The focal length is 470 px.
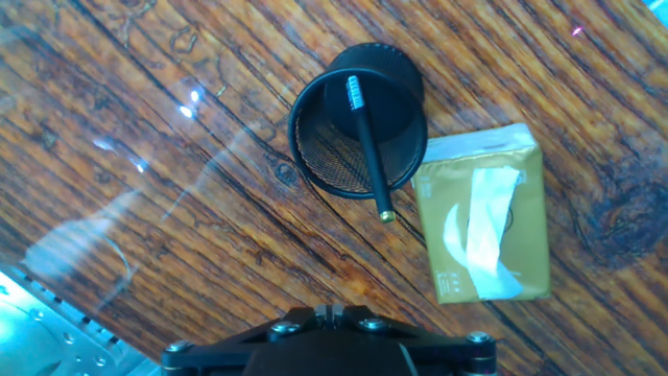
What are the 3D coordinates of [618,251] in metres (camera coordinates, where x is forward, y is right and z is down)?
(0.415, 0.246, 0.059)

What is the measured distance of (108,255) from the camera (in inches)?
20.25

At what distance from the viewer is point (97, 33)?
400 mm

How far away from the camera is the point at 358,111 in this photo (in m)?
0.334

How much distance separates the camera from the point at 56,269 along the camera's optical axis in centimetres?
53.6

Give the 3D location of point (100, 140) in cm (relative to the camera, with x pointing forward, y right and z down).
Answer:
(44.9, -22.4, -4.1)

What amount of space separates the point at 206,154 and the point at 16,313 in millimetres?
341

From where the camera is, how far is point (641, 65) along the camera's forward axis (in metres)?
0.345

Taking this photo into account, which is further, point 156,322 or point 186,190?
point 156,322

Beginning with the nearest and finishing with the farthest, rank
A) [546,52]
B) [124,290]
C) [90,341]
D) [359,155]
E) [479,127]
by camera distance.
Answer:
[546,52] → [479,127] → [359,155] → [124,290] → [90,341]

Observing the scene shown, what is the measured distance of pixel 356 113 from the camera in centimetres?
33.5

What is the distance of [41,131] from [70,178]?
52 mm

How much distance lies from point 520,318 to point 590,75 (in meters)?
0.239

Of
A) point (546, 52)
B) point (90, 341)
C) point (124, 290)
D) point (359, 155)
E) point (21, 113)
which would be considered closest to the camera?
point (546, 52)

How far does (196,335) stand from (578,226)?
42.2 cm

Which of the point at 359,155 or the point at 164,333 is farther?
the point at 164,333

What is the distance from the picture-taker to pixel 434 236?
374mm

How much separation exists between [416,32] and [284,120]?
0.434 ft

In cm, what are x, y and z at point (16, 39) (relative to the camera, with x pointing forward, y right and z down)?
(41.4, -28.2, -12.7)

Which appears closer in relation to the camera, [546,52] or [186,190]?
[546,52]

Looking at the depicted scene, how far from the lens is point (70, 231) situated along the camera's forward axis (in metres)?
0.507

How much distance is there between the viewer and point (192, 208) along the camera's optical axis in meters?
0.467

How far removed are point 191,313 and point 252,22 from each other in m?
0.333
